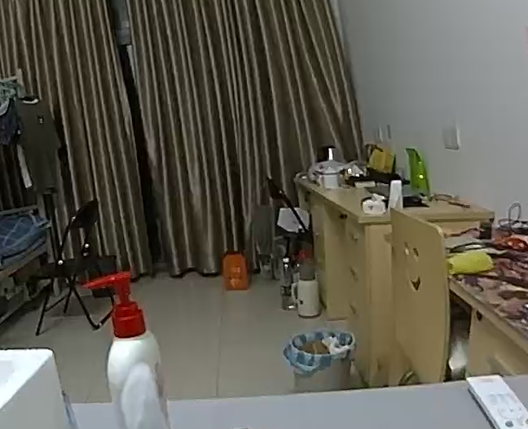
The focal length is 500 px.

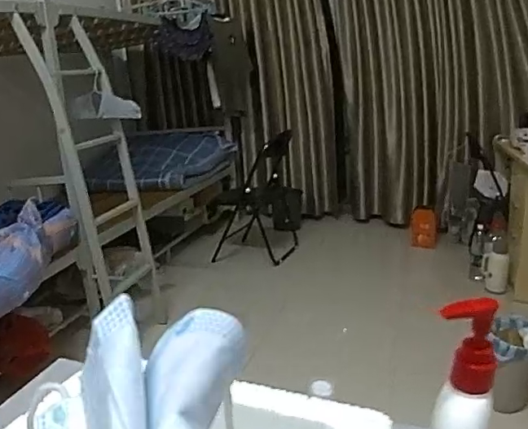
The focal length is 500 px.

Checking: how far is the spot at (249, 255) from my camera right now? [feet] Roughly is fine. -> The range from the camera to the spot at (249, 255) is 10 ft.
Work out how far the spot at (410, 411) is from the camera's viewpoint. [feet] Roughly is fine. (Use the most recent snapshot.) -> Looking through the camera, the spot at (410, 411) is about 5 ft away.
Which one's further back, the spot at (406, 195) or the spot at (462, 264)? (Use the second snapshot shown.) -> From the camera's viewpoint, the farther of the spot at (406, 195) and the spot at (462, 264) is the spot at (406, 195).
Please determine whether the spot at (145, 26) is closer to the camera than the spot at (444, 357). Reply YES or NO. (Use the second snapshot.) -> NO.
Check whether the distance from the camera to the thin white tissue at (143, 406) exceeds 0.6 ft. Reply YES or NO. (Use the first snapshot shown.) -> NO.
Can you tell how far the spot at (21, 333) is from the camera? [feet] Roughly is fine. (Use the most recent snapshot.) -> The camera is separated from the spot at (21, 333) by 6 ft.
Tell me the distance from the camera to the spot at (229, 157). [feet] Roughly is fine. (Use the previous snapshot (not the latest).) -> Measured from the camera, the spot at (229, 157) is 13 ft away.
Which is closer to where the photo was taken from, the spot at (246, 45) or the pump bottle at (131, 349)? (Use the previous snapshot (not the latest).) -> For the spot at (246, 45) versus the pump bottle at (131, 349), closer to the camera is the pump bottle at (131, 349).
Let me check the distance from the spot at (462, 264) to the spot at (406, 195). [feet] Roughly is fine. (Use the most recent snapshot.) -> Taking depth into account, the spot at (462, 264) and the spot at (406, 195) are 3 ft apart.
